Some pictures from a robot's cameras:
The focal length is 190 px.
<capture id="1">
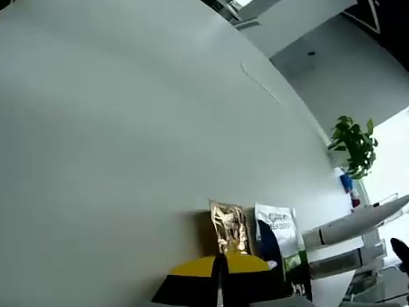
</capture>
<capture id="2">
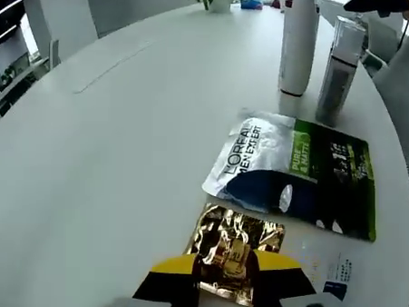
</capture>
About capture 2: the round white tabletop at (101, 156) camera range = 198 millimeters
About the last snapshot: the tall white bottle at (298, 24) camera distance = 122 millimeters
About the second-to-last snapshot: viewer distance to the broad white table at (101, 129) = 123 millimeters
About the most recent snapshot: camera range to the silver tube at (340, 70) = 137 millimeters
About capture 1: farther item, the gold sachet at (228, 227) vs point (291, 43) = point (291, 43)
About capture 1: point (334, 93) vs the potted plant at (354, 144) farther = point (334, 93)
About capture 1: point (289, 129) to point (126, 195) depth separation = 375 millimeters
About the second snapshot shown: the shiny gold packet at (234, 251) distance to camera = 120 millimeters
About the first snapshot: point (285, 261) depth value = 171 millimeters
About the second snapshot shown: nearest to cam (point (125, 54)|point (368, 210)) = point (368, 210)
